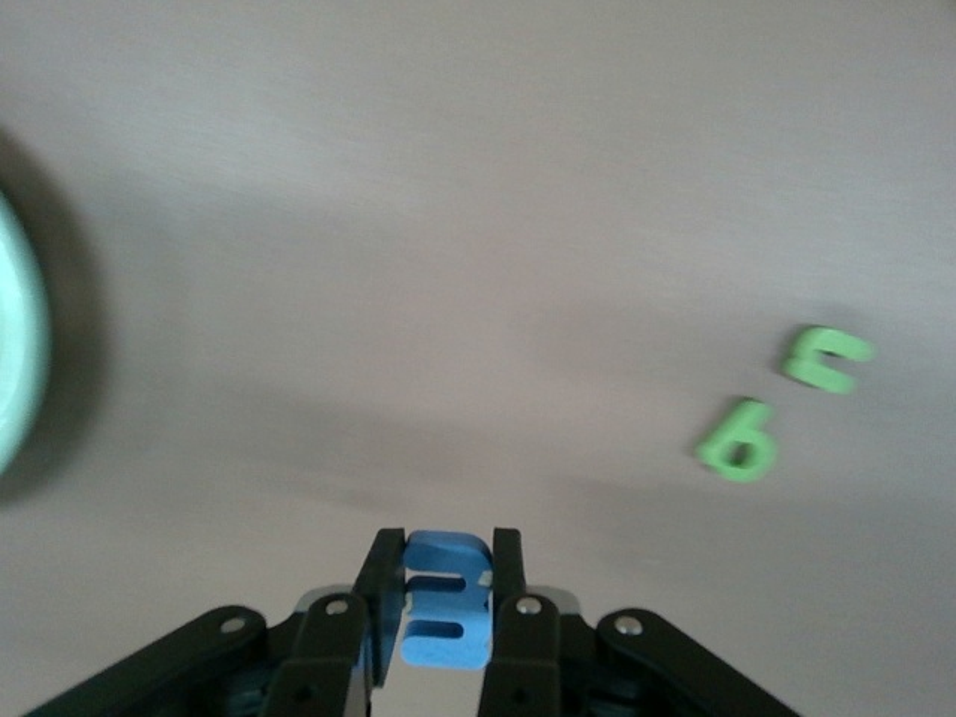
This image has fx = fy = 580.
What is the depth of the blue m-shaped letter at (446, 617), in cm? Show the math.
Physical span: about 3.7 cm
Edge pixels: (445, 668), (450, 532)
Span in pixels = sqrt((450 - 445)^2 + (668 - 532)^2) = 136 px
Distance = focal length * physical span / span in pixels = 580 * 3.7 / 136 = 15.8 cm
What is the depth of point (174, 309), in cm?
24.8
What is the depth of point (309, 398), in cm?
25.2
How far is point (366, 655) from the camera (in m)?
0.112
